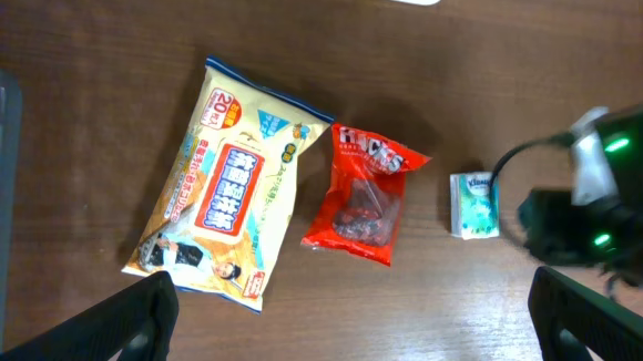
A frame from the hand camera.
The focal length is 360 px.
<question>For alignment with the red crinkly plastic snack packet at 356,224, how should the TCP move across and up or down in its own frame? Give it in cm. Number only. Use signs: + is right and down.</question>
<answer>0.1, 14.2</answer>
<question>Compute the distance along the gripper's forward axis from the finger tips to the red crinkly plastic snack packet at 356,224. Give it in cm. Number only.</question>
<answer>22.7</answer>
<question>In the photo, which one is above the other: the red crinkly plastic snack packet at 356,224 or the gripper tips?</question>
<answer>the red crinkly plastic snack packet at 356,224</answer>
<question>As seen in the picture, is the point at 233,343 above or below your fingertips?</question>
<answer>below</answer>
